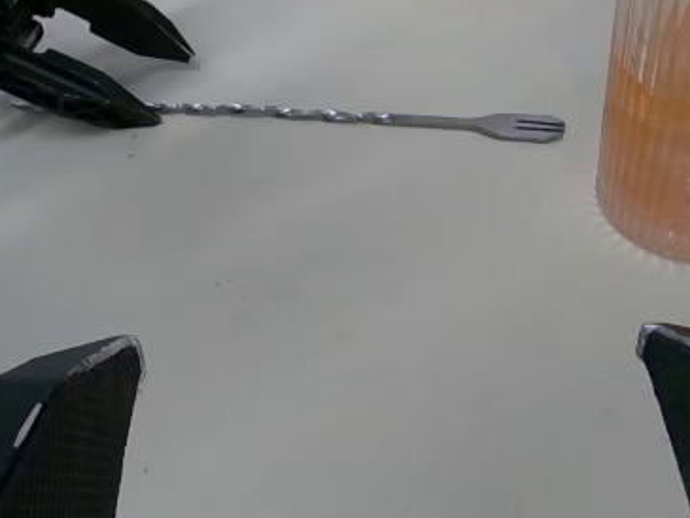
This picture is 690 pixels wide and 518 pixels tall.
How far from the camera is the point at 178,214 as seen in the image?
0.899 feet

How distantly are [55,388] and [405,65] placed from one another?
27.5cm

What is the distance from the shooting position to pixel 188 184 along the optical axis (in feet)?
0.937

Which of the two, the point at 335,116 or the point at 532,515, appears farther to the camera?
the point at 335,116

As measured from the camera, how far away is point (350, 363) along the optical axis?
0.215 meters

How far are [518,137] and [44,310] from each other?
0.179 m

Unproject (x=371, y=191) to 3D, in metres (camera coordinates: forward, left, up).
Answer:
(0.267, -0.009, 0.024)

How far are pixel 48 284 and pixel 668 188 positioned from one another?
203 millimetres

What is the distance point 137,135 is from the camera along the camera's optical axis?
315mm

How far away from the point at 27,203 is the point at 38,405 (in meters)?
0.246

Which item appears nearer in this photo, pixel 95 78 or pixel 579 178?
pixel 579 178

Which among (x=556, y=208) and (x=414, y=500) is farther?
(x=556, y=208)

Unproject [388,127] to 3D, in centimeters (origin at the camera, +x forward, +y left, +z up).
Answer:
(29.2, -1.6, 5.1)

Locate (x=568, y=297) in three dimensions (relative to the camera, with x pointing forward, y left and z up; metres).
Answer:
(0.222, -0.066, -0.012)

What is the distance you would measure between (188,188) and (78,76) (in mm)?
79

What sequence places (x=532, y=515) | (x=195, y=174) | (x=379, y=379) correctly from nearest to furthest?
(x=532, y=515), (x=379, y=379), (x=195, y=174)

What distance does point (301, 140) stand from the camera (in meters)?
0.295

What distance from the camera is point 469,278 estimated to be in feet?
0.761

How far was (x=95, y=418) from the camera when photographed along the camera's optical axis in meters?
0.082

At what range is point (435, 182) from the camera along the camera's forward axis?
10.47 inches

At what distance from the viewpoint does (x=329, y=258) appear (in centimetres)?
24.7

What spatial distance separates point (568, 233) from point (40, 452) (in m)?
0.202

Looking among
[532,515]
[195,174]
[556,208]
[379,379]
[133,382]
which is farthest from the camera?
[195,174]
